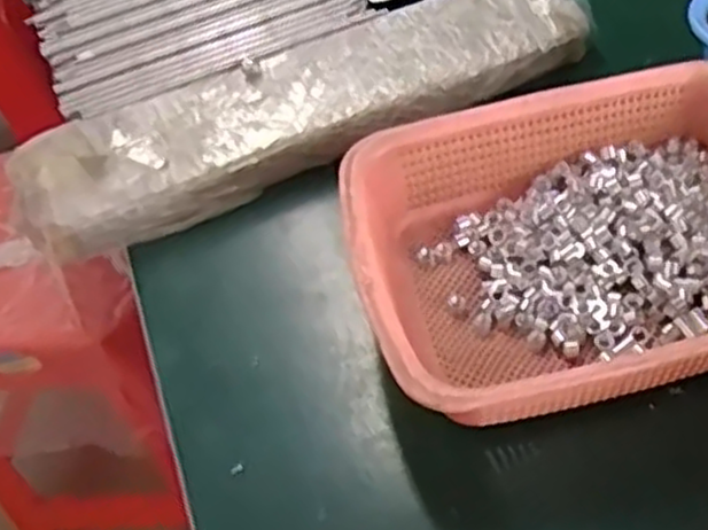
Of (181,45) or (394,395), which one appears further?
(181,45)

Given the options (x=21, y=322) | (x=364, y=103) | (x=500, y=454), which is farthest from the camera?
(x=21, y=322)

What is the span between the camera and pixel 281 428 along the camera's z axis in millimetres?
533

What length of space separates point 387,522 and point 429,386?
99 mm

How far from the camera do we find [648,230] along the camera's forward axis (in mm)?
551

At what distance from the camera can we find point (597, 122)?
0.592 meters

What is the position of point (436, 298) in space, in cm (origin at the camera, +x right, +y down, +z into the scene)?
(5.6, 2.2, 57.2)

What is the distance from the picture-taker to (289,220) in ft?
2.126

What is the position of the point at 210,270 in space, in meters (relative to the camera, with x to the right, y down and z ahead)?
(-0.097, 0.003, 0.623)

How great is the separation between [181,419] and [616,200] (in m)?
0.311

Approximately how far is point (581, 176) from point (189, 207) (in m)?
0.276

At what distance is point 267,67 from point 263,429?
0.978 feet

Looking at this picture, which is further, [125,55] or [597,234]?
[125,55]

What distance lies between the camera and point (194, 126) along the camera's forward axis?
0.658 metres

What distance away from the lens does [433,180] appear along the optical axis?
601 mm

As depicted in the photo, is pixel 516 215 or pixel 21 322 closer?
pixel 516 215

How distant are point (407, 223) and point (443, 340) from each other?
0.314ft

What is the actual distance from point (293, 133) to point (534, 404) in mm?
276

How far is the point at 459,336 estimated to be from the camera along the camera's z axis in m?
0.554

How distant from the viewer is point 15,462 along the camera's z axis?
1104 mm

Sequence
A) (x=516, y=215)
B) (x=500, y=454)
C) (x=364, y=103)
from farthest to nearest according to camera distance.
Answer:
(x=364, y=103), (x=516, y=215), (x=500, y=454)

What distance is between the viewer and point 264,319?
588 millimetres

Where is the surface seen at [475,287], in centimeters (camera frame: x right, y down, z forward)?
(8.1, 1.5, 56.8)
